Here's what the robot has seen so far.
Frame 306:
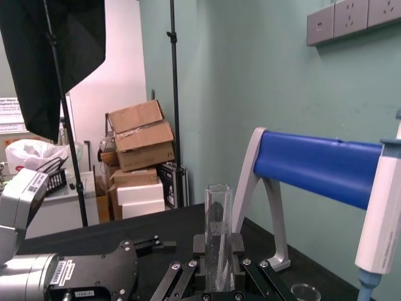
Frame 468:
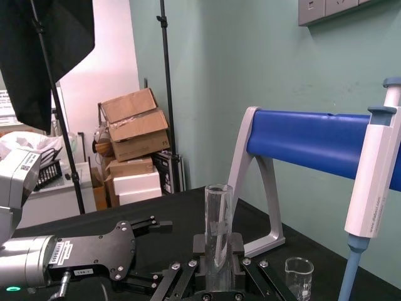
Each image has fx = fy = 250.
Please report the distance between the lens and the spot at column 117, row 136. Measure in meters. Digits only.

1.69

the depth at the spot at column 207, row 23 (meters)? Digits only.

1.22

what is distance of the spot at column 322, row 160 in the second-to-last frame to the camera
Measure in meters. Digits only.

0.30

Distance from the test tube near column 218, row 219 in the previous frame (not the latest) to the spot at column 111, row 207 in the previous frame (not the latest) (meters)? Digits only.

2.03

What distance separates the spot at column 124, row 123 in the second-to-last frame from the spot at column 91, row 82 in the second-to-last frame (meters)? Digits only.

1.00

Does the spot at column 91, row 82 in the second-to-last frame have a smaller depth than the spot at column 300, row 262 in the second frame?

No.

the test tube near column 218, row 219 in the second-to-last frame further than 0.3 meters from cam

No.

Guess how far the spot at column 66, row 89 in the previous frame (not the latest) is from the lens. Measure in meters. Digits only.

1.05

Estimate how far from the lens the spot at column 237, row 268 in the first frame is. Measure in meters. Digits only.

0.15

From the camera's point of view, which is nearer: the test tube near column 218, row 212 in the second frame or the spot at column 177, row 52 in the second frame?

test tube near column 218, row 212 in the second frame

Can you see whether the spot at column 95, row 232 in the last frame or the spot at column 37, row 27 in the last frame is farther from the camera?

spot at column 37, row 27 in the last frame

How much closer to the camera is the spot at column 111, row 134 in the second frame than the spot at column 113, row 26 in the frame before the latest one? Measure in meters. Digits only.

0.73

